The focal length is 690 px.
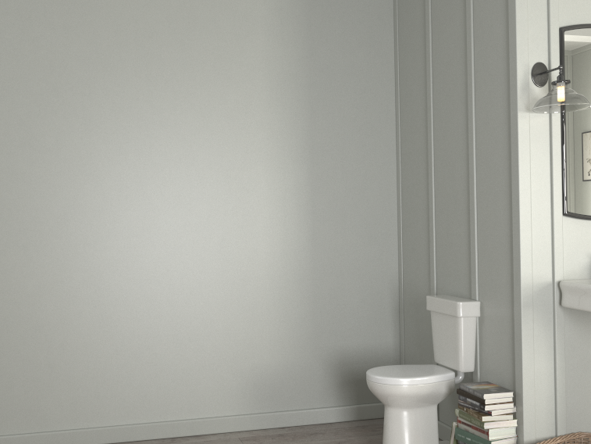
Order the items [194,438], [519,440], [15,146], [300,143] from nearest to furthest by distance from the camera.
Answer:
[519,440] → [15,146] → [194,438] → [300,143]

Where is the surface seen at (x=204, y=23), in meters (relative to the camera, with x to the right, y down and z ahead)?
(-0.51, -1.11, 3.85)

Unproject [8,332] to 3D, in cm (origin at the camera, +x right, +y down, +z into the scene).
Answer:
(-150, 58, 351)

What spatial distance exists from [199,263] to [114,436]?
3.41 feet

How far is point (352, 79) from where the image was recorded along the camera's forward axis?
13.5 feet

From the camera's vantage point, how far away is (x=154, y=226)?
3.75m

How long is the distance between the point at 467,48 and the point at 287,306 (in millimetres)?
1694

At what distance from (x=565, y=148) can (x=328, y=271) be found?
1496mm

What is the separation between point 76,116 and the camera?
3.63m

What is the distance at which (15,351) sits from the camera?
3522 millimetres

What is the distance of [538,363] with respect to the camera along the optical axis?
10.2 feet

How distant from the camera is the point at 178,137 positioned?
3.80 meters

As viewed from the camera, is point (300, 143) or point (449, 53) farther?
point (300, 143)

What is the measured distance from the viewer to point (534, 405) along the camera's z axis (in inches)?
122

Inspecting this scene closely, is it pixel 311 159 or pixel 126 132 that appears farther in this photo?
pixel 311 159

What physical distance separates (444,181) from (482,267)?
0.55m

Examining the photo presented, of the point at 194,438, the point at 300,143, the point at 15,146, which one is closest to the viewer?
the point at 15,146

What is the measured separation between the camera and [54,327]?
358 centimetres

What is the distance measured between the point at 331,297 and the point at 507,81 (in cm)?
159

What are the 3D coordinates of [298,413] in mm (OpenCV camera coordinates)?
(15, 1105, 3987)

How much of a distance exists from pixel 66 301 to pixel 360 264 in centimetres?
169

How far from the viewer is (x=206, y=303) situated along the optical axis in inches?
151

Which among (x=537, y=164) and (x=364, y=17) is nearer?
(x=537, y=164)
